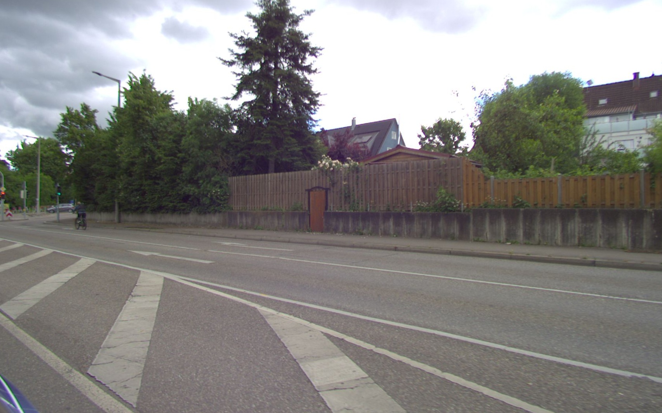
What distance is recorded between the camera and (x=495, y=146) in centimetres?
1776

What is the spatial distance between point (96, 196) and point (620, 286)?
3464cm

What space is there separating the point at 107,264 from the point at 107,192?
25114mm

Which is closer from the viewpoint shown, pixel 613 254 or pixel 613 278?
pixel 613 278

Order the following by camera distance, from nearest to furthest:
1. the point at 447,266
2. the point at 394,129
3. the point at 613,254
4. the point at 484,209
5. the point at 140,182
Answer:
the point at 447,266 < the point at 613,254 < the point at 484,209 < the point at 140,182 < the point at 394,129

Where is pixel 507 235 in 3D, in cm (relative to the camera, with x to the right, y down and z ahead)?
(549, 87, 1232)

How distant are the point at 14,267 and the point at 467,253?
38.9ft

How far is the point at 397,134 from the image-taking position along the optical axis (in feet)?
182

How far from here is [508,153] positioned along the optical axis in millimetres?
19003

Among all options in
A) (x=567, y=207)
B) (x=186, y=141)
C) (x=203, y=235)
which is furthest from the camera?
(x=186, y=141)

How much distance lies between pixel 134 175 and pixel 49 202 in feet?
214

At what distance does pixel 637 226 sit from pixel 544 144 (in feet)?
28.2

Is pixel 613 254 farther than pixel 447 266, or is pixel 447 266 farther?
pixel 613 254

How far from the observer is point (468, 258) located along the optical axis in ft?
33.1

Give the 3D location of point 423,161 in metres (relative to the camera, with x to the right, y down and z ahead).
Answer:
(3.66, -1.73, 15.55)

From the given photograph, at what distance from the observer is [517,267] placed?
8.66 metres

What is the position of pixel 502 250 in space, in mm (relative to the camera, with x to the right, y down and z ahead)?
(4550, 1145, 10492)

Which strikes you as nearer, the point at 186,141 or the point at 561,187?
the point at 561,187

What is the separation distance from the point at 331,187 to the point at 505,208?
23.6 ft

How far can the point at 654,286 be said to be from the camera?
259 inches

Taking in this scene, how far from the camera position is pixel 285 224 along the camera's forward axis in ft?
60.3

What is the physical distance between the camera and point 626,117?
1374 inches

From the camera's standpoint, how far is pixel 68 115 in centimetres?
3441
